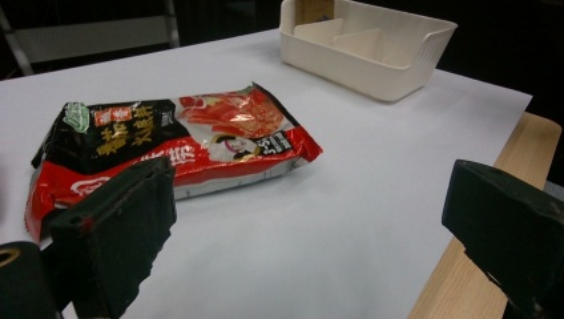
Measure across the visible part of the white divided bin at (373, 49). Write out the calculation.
Actual span: about 22.9 cm
Edges: (281, 32), (435, 64)
Span in pixels = sqrt((435 - 281)^2 + (64 - 32)^2) = 157 px
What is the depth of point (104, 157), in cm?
23.4
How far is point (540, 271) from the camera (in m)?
0.064
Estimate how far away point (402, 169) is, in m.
0.278
